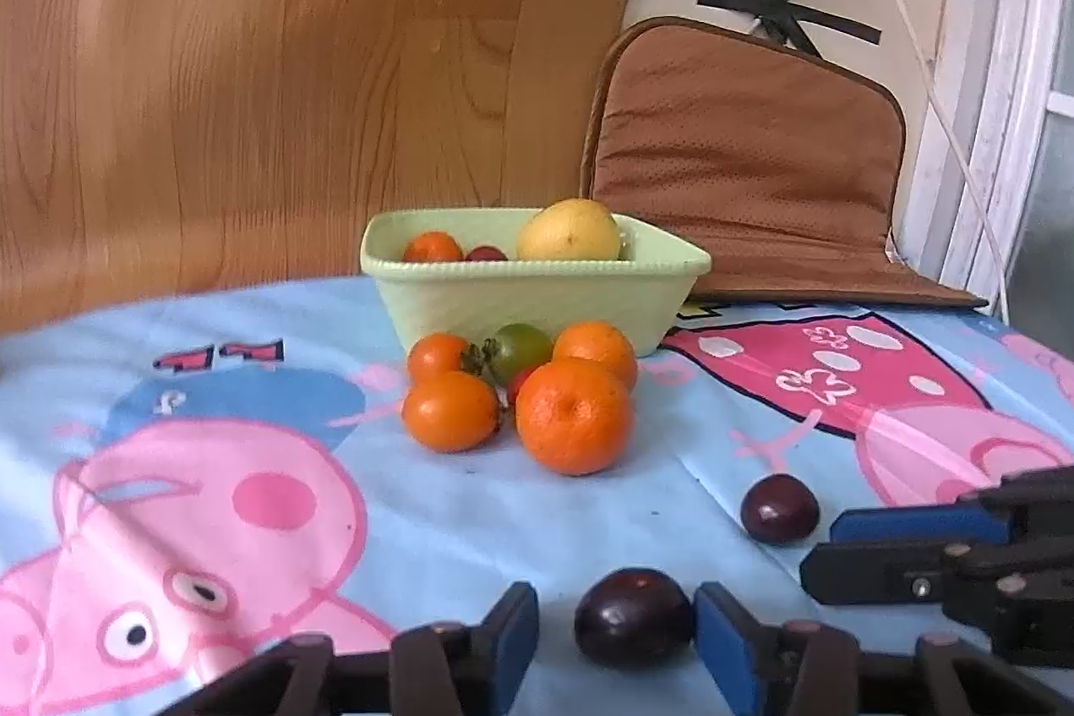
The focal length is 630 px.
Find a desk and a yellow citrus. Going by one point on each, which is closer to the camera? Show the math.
Desk: pixel (456, 545), depth ~ 18.9 cm
Yellow citrus: pixel (569, 230), depth ~ 35.6 cm
Comparison: 18.9 < 35.6
Closer: desk
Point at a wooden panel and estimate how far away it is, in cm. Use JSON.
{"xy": [272, 67], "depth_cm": 33.9}
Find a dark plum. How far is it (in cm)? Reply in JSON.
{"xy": [634, 616], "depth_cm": 14.6}
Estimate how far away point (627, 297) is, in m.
0.288
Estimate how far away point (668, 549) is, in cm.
19.9
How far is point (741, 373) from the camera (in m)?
0.320
